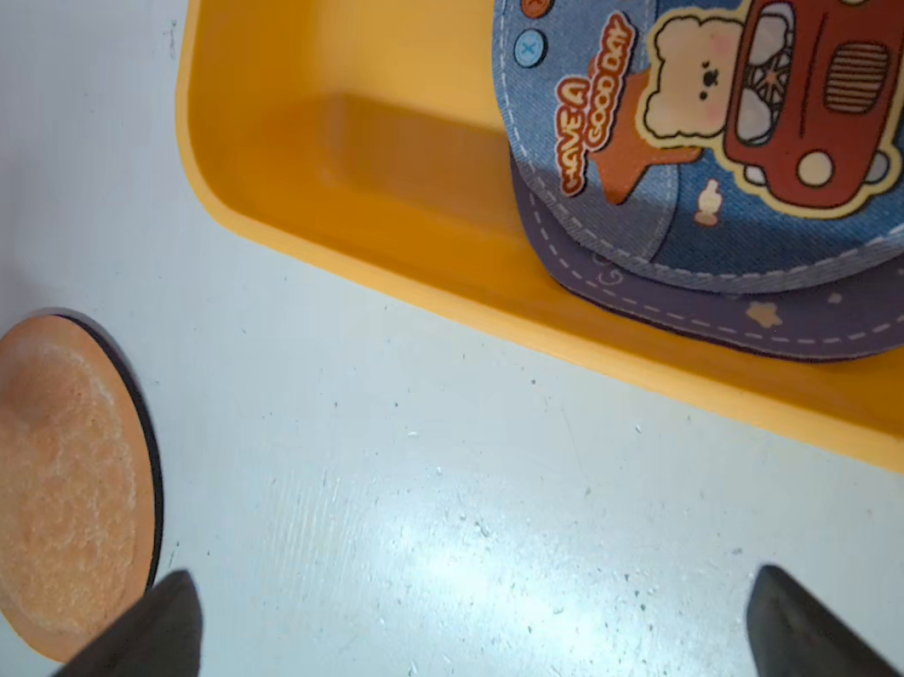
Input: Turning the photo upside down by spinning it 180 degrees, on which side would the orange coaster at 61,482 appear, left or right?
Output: right
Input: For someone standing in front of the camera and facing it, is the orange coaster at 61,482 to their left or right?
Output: right
